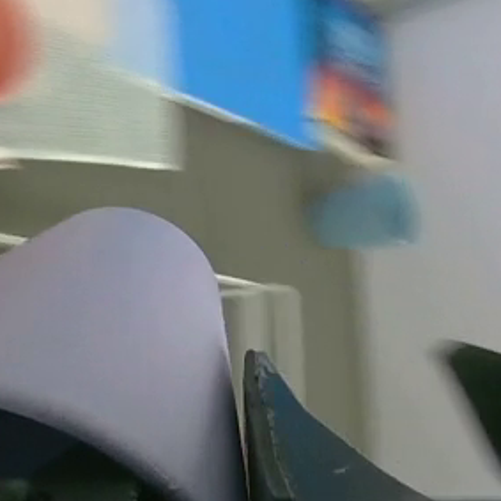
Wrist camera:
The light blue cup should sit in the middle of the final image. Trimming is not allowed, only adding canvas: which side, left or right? Right
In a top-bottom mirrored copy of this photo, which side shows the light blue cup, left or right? Right
